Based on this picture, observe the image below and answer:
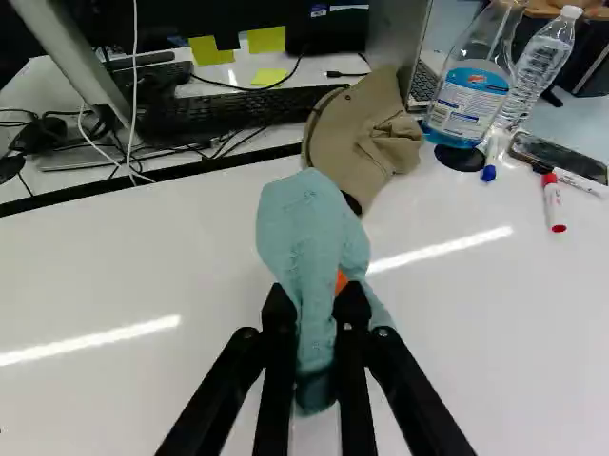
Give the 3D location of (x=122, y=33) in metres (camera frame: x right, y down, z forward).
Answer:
(-0.302, -0.321, 0.344)

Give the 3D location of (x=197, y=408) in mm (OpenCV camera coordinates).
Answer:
(-46, 68, 89)

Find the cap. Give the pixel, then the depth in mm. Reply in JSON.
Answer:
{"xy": [356, 142], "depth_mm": 386}

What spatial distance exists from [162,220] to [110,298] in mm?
118

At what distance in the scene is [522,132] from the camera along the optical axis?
431mm

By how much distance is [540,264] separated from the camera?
0.289 metres

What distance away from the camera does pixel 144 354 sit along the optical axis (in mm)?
230

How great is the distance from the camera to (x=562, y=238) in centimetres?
31.0

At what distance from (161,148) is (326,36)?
0.543m

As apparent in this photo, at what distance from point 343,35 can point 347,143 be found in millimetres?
456

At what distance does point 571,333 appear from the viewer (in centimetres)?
24.1

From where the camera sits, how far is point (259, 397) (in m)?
0.213

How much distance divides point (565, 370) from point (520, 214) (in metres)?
0.211

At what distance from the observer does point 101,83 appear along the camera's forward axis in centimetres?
32.2

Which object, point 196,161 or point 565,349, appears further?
point 196,161

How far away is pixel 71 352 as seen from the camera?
23.0cm

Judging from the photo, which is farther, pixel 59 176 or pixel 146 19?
pixel 59 176

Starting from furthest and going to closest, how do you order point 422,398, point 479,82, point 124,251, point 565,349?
point 479,82 → point 124,251 → point 565,349 → point 422,398
